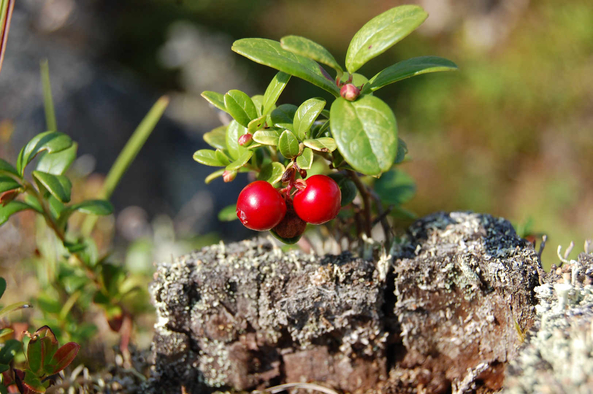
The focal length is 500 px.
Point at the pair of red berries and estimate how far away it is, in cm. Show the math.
Pixel: (273, 204)
Edge pixels: (236, 209), (341, 197)
Size in pixels = sqrt((341 - 236)**2 + (209 - 197)**2) = 106 px
Actual size ~ 1.6 cm
Distance from the camera = focal length * actual size / size in pixels = 500 * 1.6 / 106 = 7.5 cm
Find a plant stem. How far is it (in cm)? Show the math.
Pixel: (364, 200)
Edge pixels: (351, 170), (370, 237)
Size in pixels = sqrt((370 - 351)**2 + (237 - 170)**2) = 70 px
Actual size ~ 1.4 cm
Distance from the camera = focal length * actual size / size in pixels = 500 * 1.4 / 70 = 10.0 cm
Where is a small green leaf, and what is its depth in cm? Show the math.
Pixel: (286, 62)
Edge pixels: (236, 41), (339, 89)
Size in pixels = sqrt((339 - 236)**2 + (89 - 41)**2) = 114 px
Actual size ~ 1.8 cm
Distance from the camera = focal length * actual size / size in pixels = 500 * 1.8 / 114 = 7.9 cm
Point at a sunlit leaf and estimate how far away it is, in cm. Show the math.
Pixel: (382, 34)
Edge pixels: (345, 61), (421, 7)
Size in pixels = sqrt((421 - 345)**2 + (61 - 7)**2) = 93 px
Actual size ~ 1.5 cm
Distance from the camera = focal length * actual size / size in pixels = 500 * 1.5 / 93 = 8.1 cm
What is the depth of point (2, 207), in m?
0.09
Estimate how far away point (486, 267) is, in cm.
8.8
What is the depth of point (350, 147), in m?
0.07
